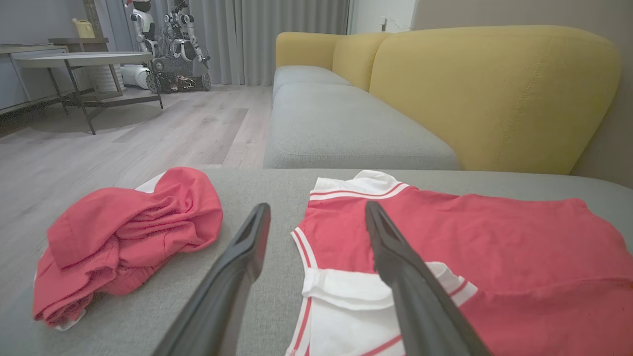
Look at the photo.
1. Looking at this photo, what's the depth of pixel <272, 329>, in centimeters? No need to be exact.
20
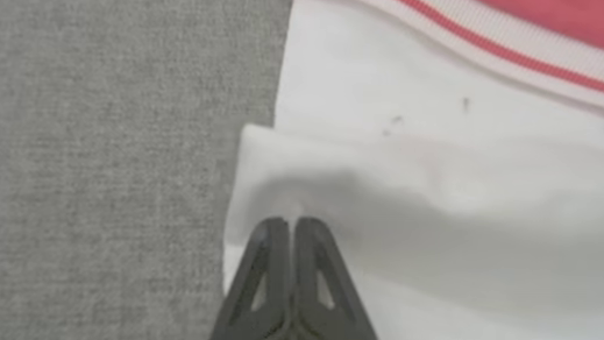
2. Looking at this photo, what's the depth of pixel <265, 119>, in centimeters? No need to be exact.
13
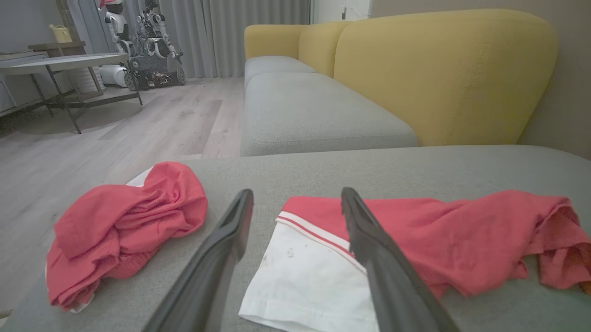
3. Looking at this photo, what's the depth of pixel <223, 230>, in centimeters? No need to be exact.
8
